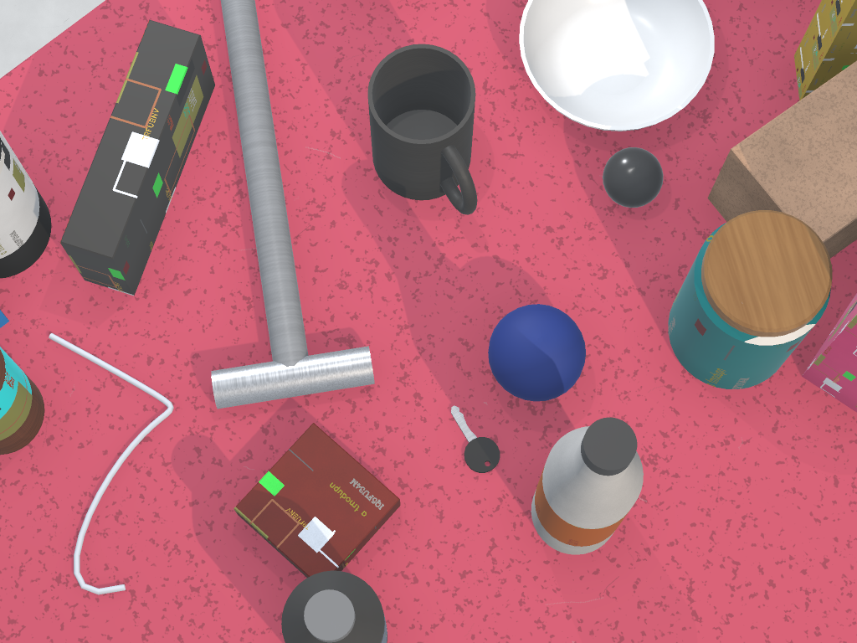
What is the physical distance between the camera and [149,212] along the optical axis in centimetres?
118.2

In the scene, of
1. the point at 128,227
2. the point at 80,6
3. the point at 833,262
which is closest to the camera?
the point at 128,227

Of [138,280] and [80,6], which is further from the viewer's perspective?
[80,6]

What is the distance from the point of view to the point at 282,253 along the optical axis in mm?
1196

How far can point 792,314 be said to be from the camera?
3.471ft

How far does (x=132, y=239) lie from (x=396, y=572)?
28.9cm

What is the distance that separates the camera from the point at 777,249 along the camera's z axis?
1.069 m

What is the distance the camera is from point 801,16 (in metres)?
1.272

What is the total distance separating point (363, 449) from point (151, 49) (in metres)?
0.310

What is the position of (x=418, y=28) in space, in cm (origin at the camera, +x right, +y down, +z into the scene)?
(-0.8, -21.7, 126.8)

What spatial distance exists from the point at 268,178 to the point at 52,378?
0.206m

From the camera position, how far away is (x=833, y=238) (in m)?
1.133

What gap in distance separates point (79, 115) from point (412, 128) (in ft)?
0.799

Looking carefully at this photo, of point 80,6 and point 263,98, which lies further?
point 80,6

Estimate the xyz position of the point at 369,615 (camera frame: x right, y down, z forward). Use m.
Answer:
(-0.036, 0.180, 1.042)

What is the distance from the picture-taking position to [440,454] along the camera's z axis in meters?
1.182

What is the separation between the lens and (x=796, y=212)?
3.695ft
